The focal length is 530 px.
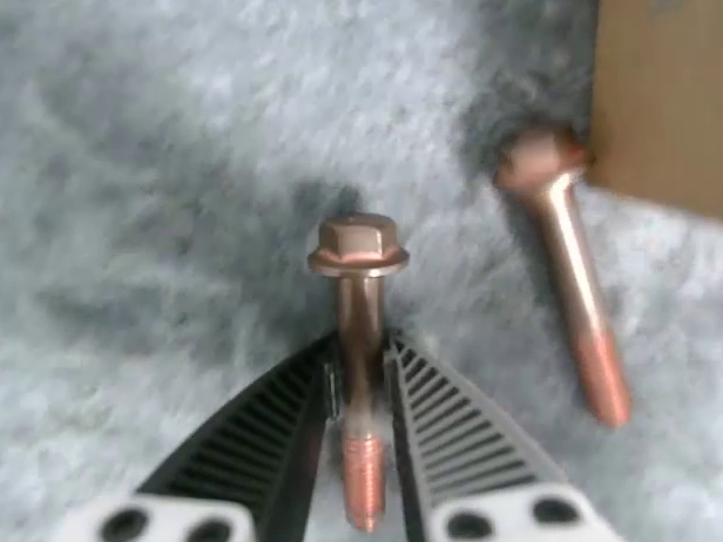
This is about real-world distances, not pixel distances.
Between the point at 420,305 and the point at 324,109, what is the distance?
5.0 centimetres

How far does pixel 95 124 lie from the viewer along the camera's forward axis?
11.3 centimetres

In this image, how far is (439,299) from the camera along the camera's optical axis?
126 millimetres

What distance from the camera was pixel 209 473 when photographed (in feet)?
0.280

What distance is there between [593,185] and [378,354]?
0.061 metres

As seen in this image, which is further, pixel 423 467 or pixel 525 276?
pixel 525 276

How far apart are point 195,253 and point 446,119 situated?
0.064 metres

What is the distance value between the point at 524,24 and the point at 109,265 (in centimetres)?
10.6

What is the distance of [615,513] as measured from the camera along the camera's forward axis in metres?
0.139

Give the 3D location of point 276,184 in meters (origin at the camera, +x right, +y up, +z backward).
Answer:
(-0.019, 0.019, -0.118)

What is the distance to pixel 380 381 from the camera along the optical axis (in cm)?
11.8

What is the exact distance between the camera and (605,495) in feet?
0.451

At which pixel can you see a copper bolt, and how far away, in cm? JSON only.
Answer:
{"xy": [356, 245], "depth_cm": 10.3}

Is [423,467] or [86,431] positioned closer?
[423,467]

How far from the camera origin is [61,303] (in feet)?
0.393

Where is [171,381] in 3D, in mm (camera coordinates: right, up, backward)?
(-45, -26, -125)

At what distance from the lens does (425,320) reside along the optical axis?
0.414ft
